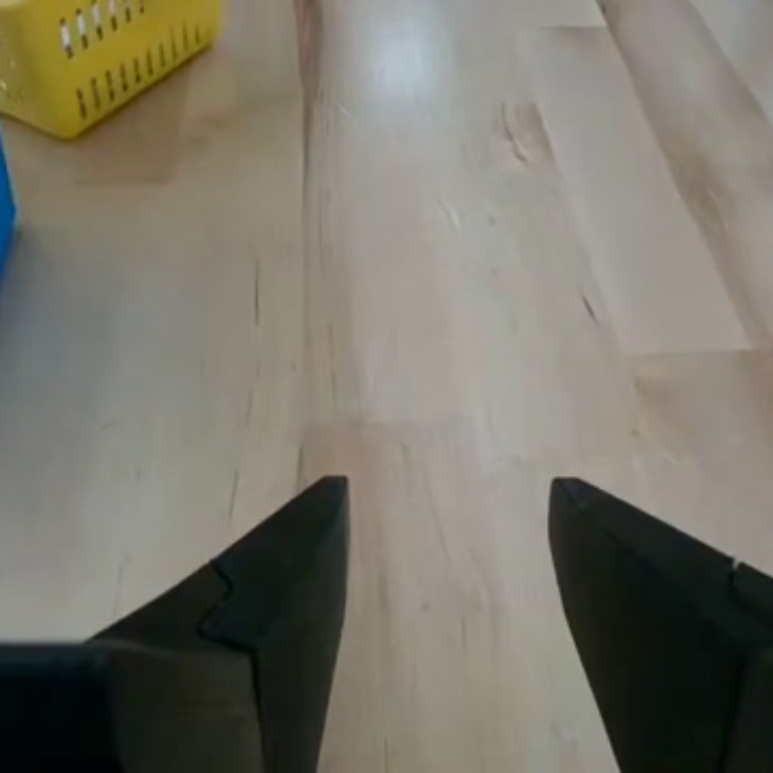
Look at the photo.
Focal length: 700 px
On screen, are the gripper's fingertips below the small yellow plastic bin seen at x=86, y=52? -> Yes.
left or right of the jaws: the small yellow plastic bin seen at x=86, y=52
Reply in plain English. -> Relative to the gripper, the small yellow plastic bin seen at x=86, y=52 is on the left.
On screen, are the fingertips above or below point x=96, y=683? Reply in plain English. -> The fingertips appear above point x=96, y=683 in the image.
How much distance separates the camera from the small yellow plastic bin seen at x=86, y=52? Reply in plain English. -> The small yellow plastic bin seen at x=86, y=52 is at a depth of 237 mm.
